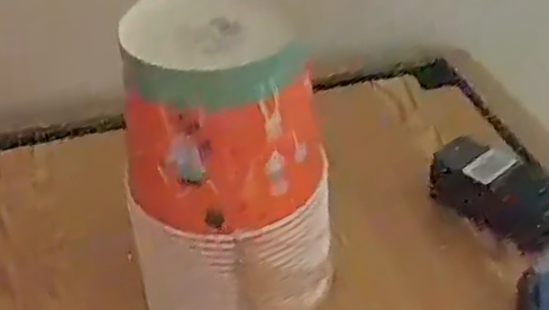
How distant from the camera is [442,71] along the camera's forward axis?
2.961 ft

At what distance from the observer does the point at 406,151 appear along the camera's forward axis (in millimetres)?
869

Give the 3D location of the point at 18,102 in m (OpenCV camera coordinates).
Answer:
(-0.294, -0.060, 0.911)

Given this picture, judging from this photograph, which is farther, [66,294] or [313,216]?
[66,294]

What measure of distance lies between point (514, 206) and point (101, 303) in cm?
38.8

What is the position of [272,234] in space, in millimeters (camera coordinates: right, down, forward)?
(-2, 58, 579)

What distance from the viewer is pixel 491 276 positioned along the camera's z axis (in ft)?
2.317

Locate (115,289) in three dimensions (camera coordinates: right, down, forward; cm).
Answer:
(-14.4, 12.1, 71.2)

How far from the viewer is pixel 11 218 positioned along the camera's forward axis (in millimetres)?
793

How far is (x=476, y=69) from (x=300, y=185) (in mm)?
455

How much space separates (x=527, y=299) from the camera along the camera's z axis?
651 mm

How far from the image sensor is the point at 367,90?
36.70 inches

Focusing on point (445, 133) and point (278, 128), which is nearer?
point (278, 128)

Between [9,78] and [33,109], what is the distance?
4.4cm

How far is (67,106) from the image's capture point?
0.902 m

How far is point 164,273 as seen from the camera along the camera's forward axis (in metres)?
0.663

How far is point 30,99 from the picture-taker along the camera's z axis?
908 millimetres

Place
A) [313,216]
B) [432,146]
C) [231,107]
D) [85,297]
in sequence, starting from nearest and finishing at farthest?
[231,107], [313,216], [85,297], [432,146]

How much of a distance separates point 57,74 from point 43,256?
0.237m

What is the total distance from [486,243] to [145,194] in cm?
33.7

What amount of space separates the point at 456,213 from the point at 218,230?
0.303m

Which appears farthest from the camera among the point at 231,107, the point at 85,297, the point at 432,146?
the point at 432,146
